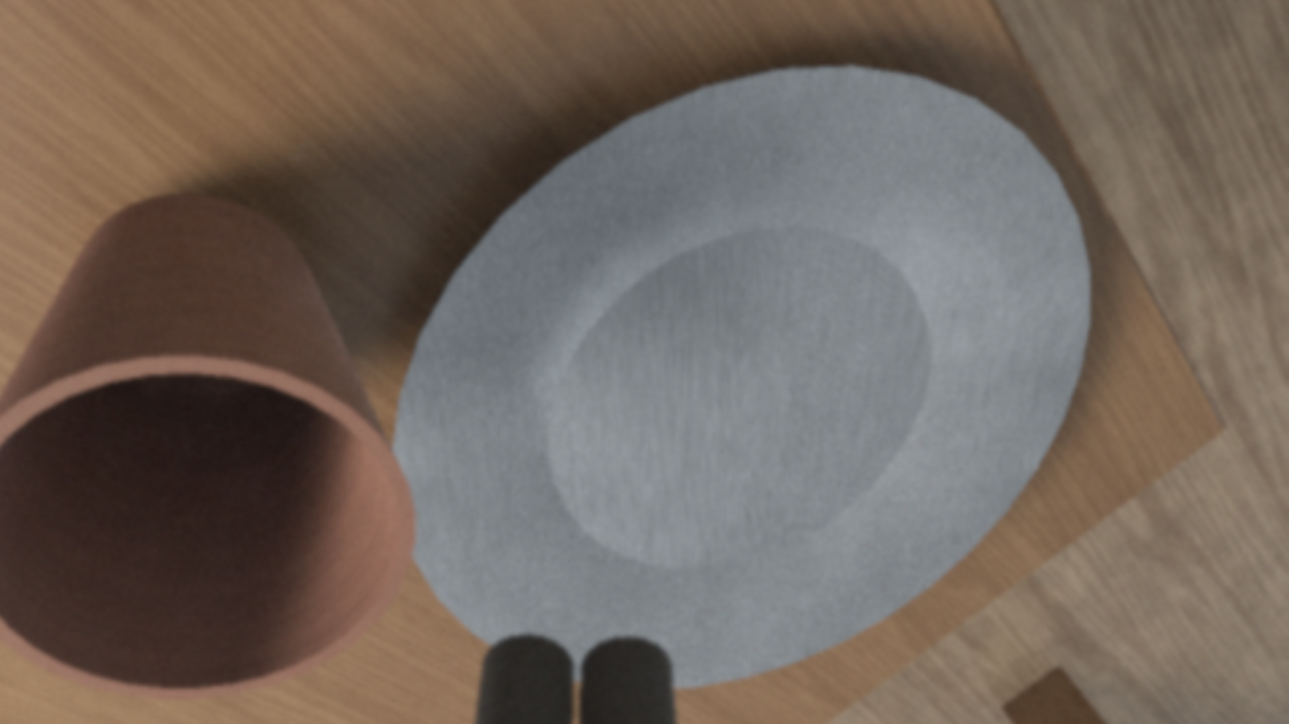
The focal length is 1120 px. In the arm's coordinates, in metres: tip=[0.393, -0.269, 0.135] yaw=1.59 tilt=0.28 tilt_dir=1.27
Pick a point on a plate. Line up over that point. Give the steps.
Plate: at (746, 372)
Spot straight below the gripper: (418, 216)
Error right in the image ≈ 0.089 m
Error up in the image ≈ -0.054 m
Image right, in the arm's axes = (cos(yaw), sin(yaw)) = (cos(1.59), sin(1.59)) = (-0.019, 1.000)
Image up, in the arm's axes = (-sin(yaw), cos(yaw)) = (-1.000, -0.019)
Move = error right × image right + error up × image up = 0.089 × (-0.019, 1.000) + (-0.054) × (-1.000, -0.019) = (0.052, 0.090) m
Goal = tip + move = (0.393, -0.269) + (0.052, 0.090) = (0.445, -0.179) m
Length of the move = √(0.052² + 0.090²) = 0.104 m
Lined up to begin with (within 0.02 m)? 0.104 ≥ 0.02, so no
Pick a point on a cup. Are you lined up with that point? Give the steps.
Cup: at (181, 475)
Spot straight below the gripper: (418, 216)
Error right in the image ≈ -0.062 m
Error up in the image ≈ -0.044 m
Image right, in the arm's axes = (cos(yaw), sin(yaw)) = (cos(1.59), sin(1.59)) = (-0.019, 1.000)
Image up, in the arm's axes = (-sin(yaw), cos(yaw)) = (-1.000, -0.019)
Move = error right × image right + error up × image up = -0.062 × (-0.019, 1.000) + (-0.044) × (-1.000, -0.019) = (0.045, -0.061) m
Goal = tip + move = (0.393, -0.269) + (0.045, -0.061) = (0.438, -0.330) m
Length of the move = √(0.045² + (-0.061)²) = 0.076 m
Lined up (within 0.02 m)? 0.076 ≥ 0.02, so no
